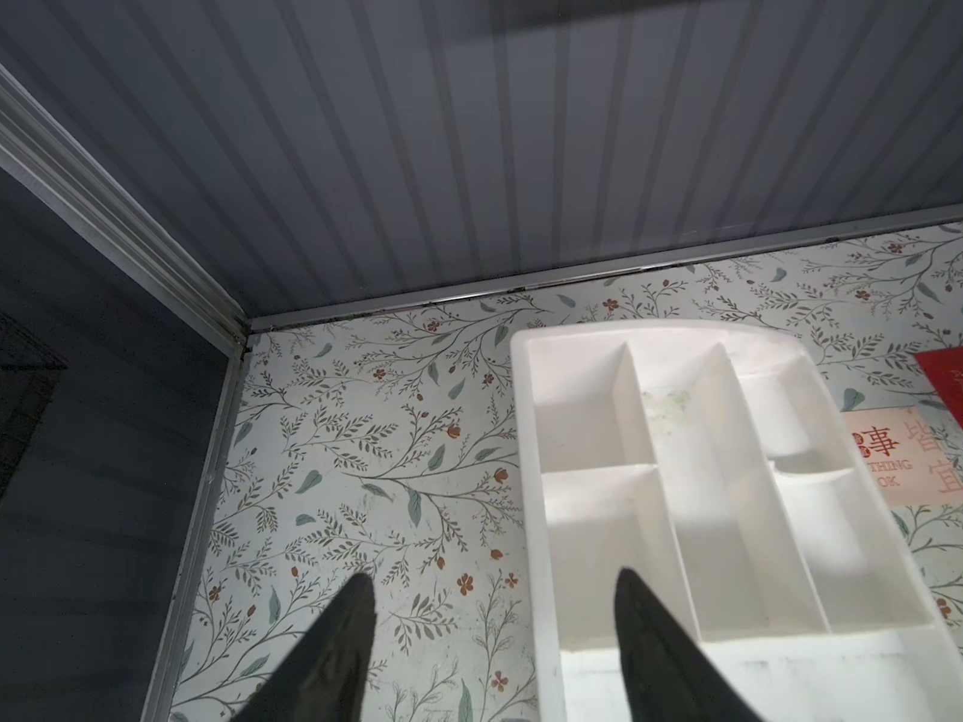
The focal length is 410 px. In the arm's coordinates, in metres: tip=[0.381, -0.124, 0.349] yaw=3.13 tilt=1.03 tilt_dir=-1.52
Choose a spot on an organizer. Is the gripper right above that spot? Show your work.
Organizer: at (628, 402)
Spot straight below the gripper: (528, 621)
Offset right in the picture ≈ 0.066 m
Offset up in the picture ≈ 0.093 m
Picture right, in the arm's axes = (cos(yaw), sin(yaw)) = (cos(3.13), sin(3.13)) = (-1.000, 0.012)
Picture up, in the arm's axes = (-sin(yaw), cos(yaw)) = (-0.012, -1.000)
Move = offset right × picture right + offset up × picture up = 0.066 × (-1.000, 0.012) + 0.093 × (-0.012, -1.000) = (-0.067, -0.092) m
Target = tip + move = (0.381, -0.124) + (-0.067, -0.092) = (0.314, -0.216) m
Length of the move = √((-0.067)² + (-0.092)²) = 0.114 m
Lined up (within 0.02 m)? 0.114 ≥ 0.02, so no
